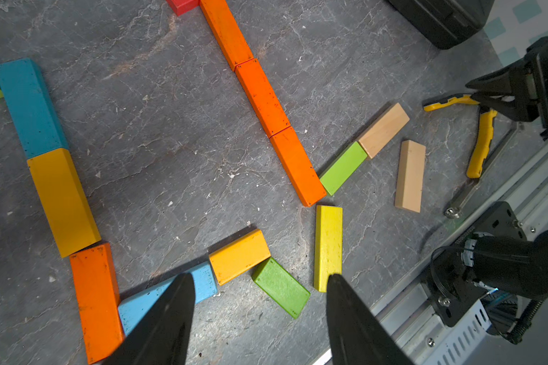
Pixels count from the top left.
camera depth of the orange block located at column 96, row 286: 0.212 meters
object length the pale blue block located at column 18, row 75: 0.089 meters
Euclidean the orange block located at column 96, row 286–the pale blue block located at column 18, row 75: 0.198 meters
